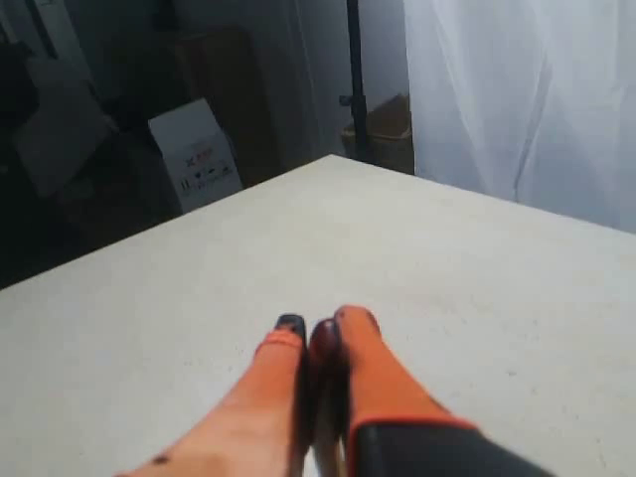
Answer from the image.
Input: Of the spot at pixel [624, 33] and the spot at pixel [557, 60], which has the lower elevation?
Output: the spot at pixel [557, 60]
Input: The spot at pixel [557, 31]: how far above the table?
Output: 0.161 metres
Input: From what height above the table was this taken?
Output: 0.272 metres
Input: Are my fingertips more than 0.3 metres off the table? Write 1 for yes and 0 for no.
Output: 0
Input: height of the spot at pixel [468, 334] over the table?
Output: 0.000 metres
